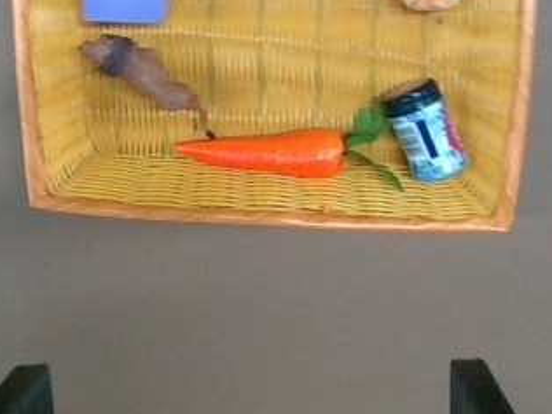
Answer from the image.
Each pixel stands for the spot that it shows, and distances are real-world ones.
[INFO] the point at 486,130 / the point at 166,229 distance: 29.4 centimeters
[INFO] the point at 166,229 camera range: 62.1 centimeters
[INFO] the point at 62,196–the point at 86,285 distance: 12.2 centimeters
